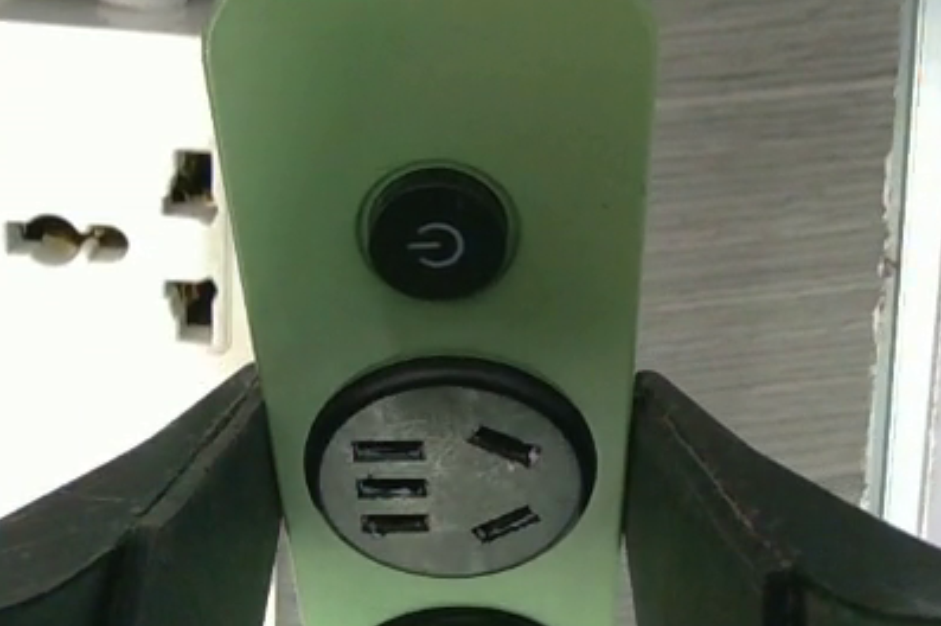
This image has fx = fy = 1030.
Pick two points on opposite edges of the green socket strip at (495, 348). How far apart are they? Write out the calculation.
True span ~ 4.3 cm
Opposite edges: (257, 348), (634, 348)
Apparent span = 634 - 257 = 377 px
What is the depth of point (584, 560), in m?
0.13
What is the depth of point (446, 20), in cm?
9.7
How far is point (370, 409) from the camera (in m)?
0.12
